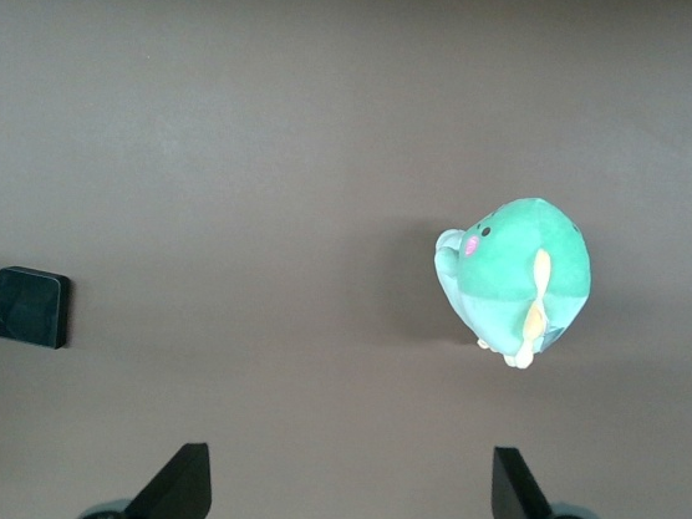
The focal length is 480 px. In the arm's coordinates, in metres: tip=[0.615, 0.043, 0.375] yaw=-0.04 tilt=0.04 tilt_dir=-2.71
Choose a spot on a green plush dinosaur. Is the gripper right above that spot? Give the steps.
Green plush dinosaur: pixel (517, 278)
Where the gripper would land: (387, 290)
Gap right in the picture ≈ 0.100 m
Gap up in the picture ≈ 0.036 m
Picture right, in the arm's axes = (cos(yaw), sin(yaw)) = (cos(-0.04), sin(-0.04)) = (0.999, -0.040)
Picture up, in the arm's axes = (-sin(yaw), cos(yaw)) = (0.040, 0.999)
Move = gap right · picture right + gap up · picture up = 0.100 · (0.999, -0.040) + 0.036 · (0.040, 0.999) = (0.101, 0.032) m
New position = tip + move = (0.615, 0.043) + (0.101, 0.032) = (0.716, 0.075) m
Distance to move = √(0.101² + 0.032²) = 0.106 m
Lined up (within 0.02 m)? 0.106 ≥ 0.02, so no
